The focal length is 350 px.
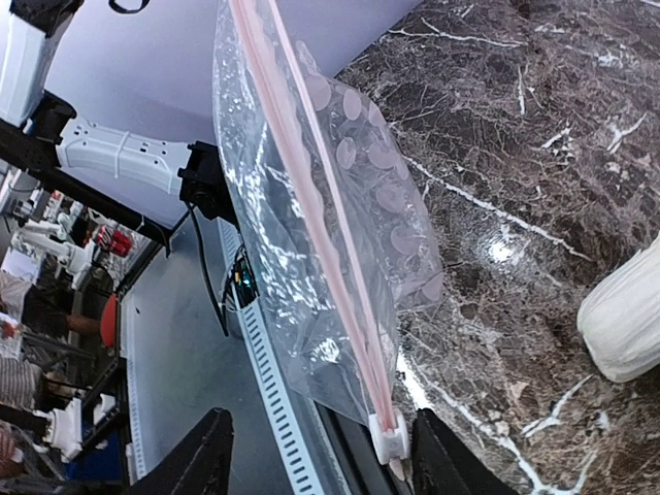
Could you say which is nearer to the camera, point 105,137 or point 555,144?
point 555,144

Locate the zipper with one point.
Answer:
(312, 217)

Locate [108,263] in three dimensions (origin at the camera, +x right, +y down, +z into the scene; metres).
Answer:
(-0.617, 0.044, 0.904)

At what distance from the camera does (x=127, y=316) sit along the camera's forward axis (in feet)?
2.508

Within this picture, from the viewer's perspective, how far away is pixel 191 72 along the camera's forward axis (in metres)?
0.559

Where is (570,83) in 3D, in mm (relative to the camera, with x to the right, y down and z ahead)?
(287, -190, 304)

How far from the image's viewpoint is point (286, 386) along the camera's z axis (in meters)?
0.386

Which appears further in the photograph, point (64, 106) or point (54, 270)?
point (54, 270)

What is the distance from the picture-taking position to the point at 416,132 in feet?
1.395

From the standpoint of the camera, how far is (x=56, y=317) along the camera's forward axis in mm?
2193

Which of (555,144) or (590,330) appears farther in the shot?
(555,144)

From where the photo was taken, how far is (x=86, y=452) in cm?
65.6

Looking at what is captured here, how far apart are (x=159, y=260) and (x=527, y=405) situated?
0.755m

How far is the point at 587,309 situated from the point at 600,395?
0.261ft

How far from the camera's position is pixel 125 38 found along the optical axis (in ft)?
1.567

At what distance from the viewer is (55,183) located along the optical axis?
56.3 cm

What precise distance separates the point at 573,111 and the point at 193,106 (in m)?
0.612

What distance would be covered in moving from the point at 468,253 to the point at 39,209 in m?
0.941
